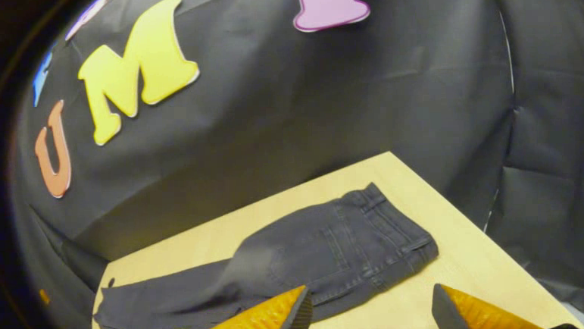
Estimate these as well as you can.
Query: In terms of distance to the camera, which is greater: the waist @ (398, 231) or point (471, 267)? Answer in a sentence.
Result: The waist @ (398, 231) is further.
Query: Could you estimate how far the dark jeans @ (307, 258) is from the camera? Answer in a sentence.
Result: The camera is 29.5 centimeters from the dark jeans @ (307, 258).
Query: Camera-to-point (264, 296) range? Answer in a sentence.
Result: That's 26.1 centimeters.
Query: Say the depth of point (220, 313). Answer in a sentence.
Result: The depth is 28.2 centimeters.
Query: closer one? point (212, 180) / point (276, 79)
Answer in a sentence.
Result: Point (276, 79) is closer.
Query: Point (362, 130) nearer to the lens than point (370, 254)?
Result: no
